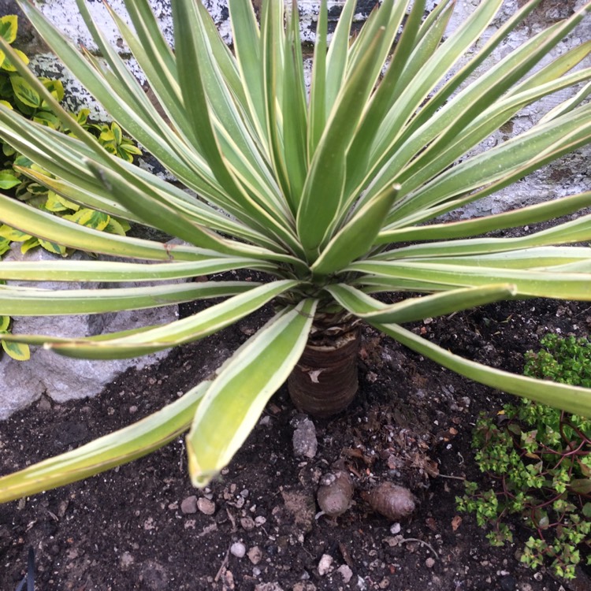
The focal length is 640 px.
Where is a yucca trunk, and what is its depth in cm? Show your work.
Position in the image: (327, 368)
Endpoints: (313, 415), (341, 318)
Size in pixels = √((341 − 313)² + (415 − 318)²) = 101 px
Actual size ≈ 11.4 cm
Depth = focal length × actual size / size in pixels = 640 × 11.4 / 101 = 72.2 cm
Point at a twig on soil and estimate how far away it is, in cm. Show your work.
Position in the image: (420, 542)
Endpoints: (403, 537), (438, 555)
Size in pixels = √((438 − 403)² + (555 − 537)²) = 39 px
Actual size ≈ 4.5 cm
Depth = focal length × actual size / size in pixels = 640 × 4.5 / 39 = 73.8 cm
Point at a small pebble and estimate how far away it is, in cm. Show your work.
Position in the image: (305, 439)
Endpoints: (305, 418), (306, 457)
Size in pixels = √((306 − 305)² + (457 − 418)²) = 39 px
Actual size ≈ 4.8 cm
Depth = focal length × actual size / size in pixels = 640 × 4.8 / 39 = 78.8 cm
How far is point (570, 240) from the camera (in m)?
0.603
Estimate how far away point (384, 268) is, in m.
0.599
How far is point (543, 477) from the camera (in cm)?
68.3
